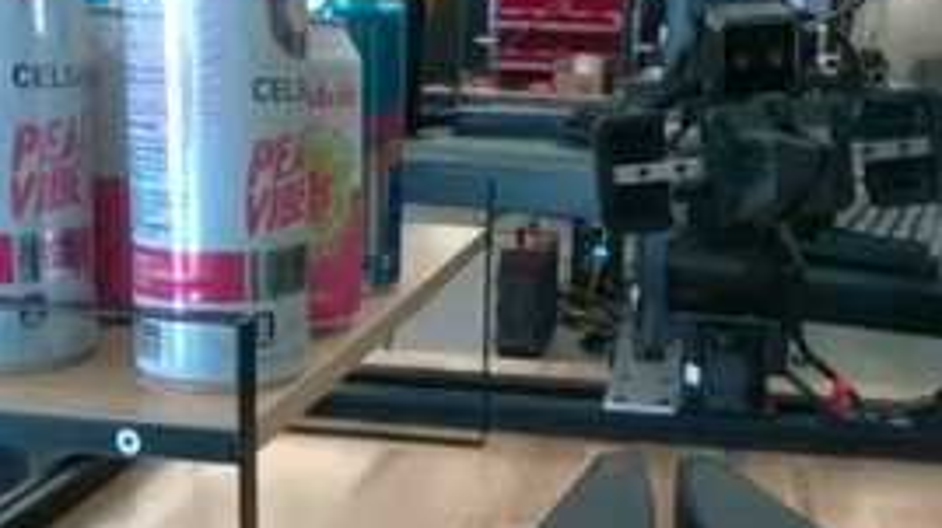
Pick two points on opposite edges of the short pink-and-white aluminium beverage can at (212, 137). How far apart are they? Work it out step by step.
Physical span: about 5.3 cm
Edges: (131, 140), (306, 134)
Span in the image = sqrt((306 - 131)^2 + (140 - 134)^2) = 175 px
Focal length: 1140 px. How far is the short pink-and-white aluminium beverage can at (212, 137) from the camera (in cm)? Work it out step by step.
Distance = focal length * physical span / span in the image = 1140 * 5.3 / 175 = 34.5 cm
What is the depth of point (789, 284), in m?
0.743
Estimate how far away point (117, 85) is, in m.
0.402
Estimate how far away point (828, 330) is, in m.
1.080
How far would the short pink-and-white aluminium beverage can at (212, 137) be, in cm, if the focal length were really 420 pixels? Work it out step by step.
Distance = focal length * physical span / span in the image = 420 * 5.3 / 175 = 12.7 cm
